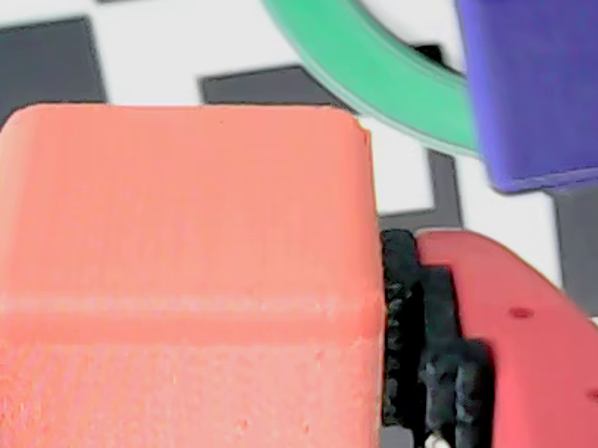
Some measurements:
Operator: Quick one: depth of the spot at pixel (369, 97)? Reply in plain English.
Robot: The spot at pixel (369, 97) is at a depth of 173 millimeters.
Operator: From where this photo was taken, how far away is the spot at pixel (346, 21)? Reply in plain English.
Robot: The range from the camera to the spot at pixel (346, 21) is 169 millimeters.
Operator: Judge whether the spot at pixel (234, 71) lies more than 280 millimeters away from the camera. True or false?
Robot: false
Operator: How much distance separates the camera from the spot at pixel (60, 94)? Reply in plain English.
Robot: The spot at pixel (60, 94) sits 182 millimeters from the camera.
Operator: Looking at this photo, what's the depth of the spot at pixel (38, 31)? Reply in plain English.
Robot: The spot at pixel (38, 31) appears at a camera distance of 178 millimeters.
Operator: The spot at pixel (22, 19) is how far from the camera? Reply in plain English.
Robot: The camera sees the spot at pixel (22, 19) at a depth of 177 millimeters.
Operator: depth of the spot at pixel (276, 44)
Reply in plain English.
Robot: The spot at pixel (276, 44) appears at a camera distance of 174 millimeters.
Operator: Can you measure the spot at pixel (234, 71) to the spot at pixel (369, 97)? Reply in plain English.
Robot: distance from the spot at pixel (234, 71) to the spot at pixel (369, 97) is roughly 25 millimeters
